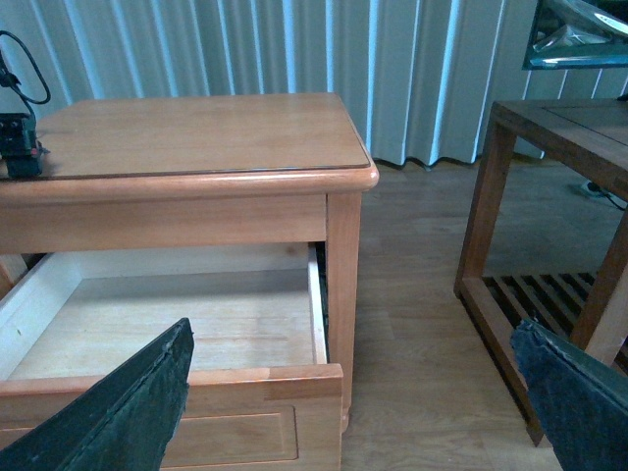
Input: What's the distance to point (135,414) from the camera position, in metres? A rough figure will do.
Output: 0.07
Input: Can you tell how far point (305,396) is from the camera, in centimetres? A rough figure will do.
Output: 30
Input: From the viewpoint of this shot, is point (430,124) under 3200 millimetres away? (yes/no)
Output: yes
